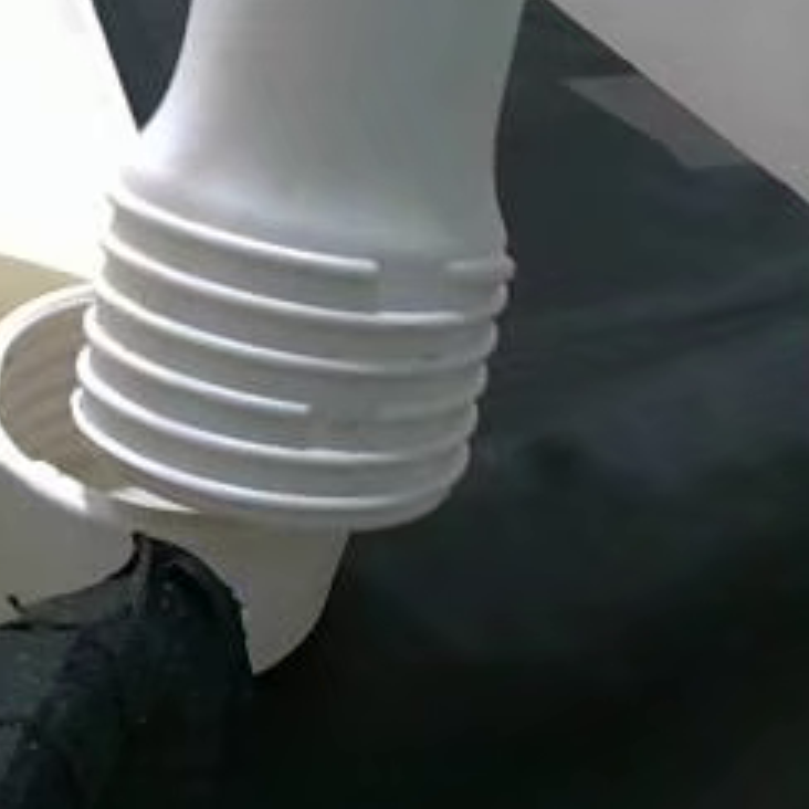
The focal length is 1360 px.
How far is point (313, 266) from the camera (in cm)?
14.4
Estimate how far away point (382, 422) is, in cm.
15.3
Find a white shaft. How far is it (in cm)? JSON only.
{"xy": [300, 290], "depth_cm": 14.5}
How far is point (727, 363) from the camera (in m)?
0.31
